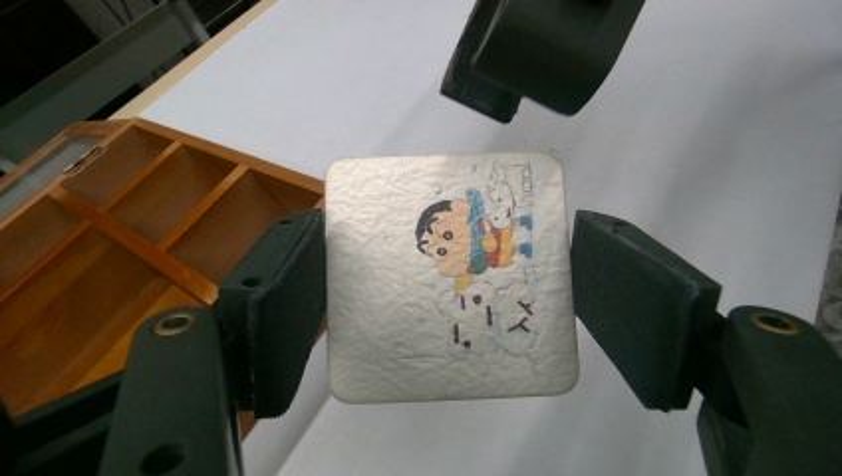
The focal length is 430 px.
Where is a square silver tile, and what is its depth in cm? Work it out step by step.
Position in the image: (451, 278)
Edges: (444, 156), (455, 400)
Size in the image = sqrt((455 - 444)**2 + (400 - 156)**2) = 244 px
Real size ~ 5.3 cm
Distance from the camera = focal length * real size / size in the image = 430 * 5.3 / 244 = 9.3 cm
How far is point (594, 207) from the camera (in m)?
0.210
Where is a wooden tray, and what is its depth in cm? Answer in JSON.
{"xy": [122, 238], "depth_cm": 20.4}
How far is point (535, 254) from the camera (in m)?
0.093
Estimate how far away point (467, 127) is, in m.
0.269
